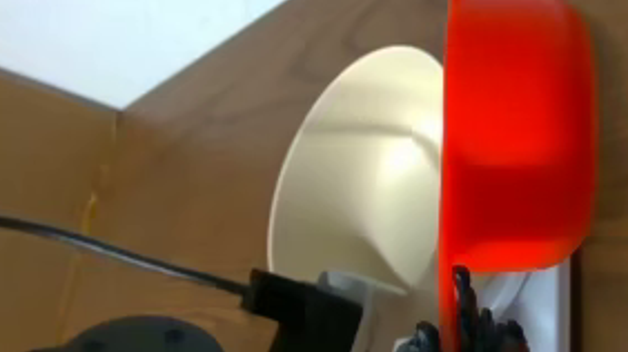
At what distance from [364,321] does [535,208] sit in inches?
9.20

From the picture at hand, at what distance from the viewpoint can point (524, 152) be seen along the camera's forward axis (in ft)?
0.309

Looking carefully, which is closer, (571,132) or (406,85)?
(571,132)

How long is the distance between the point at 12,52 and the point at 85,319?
1.211 ft

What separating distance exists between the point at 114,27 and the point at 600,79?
67.1 centimetres

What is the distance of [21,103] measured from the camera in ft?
3.597

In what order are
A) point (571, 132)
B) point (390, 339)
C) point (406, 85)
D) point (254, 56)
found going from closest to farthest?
point (571, 132), point (390, 339), point (406, 85), point (254, 56)

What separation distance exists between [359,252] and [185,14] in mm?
497

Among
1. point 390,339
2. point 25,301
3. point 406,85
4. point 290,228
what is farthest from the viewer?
point 25,301

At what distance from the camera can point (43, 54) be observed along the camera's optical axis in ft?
3.386

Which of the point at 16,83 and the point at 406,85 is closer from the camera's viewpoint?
the point at 406,85

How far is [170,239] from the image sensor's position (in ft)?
2.811

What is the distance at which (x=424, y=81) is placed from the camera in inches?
15.97

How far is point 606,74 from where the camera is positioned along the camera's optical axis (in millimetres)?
400

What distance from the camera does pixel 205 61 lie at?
938mm

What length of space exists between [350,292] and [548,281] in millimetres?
117

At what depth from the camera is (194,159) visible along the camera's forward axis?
874mm

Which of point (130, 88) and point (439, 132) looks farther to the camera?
point (130, 88)

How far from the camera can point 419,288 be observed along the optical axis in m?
0.429

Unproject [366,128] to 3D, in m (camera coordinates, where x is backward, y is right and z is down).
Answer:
(-0.459, 0.035, -0.030)

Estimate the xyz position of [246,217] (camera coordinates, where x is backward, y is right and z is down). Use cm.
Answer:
(-72.3, -6.1, 3.9)

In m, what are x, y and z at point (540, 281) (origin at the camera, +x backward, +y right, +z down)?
(-0.375, 0.121, 0.057)

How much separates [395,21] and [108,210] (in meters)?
0.607
